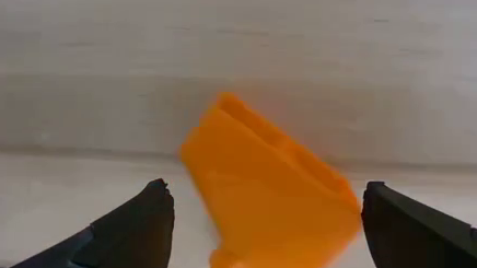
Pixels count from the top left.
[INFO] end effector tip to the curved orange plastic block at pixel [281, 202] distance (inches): 0.2
